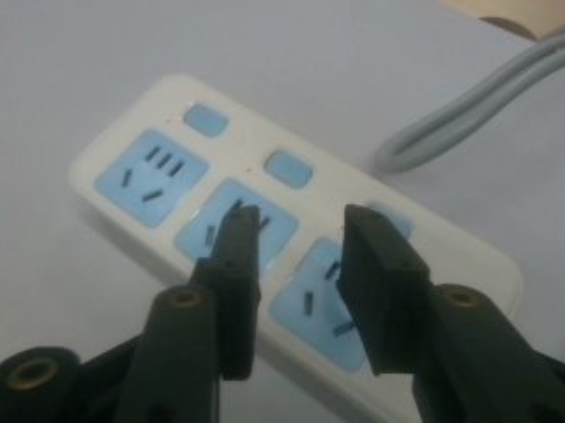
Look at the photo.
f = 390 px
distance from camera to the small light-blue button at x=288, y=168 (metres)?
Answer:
about 0.149 m
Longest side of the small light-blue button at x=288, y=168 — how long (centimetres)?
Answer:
about 1.8 cm
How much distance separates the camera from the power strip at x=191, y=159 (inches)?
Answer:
about 6.0 in
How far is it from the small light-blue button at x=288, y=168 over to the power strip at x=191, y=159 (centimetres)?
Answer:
about 3.9 cm
